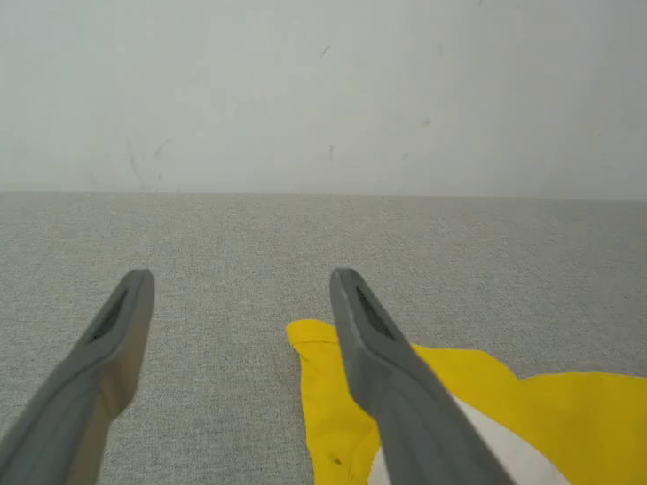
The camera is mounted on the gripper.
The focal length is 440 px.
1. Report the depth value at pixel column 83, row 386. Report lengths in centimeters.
6.7
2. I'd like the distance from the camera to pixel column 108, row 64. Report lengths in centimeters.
47.3
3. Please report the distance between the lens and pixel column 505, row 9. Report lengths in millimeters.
548
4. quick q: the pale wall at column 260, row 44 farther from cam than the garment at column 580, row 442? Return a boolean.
true
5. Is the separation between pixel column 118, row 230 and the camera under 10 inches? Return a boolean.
false
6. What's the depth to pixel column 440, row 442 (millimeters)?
66
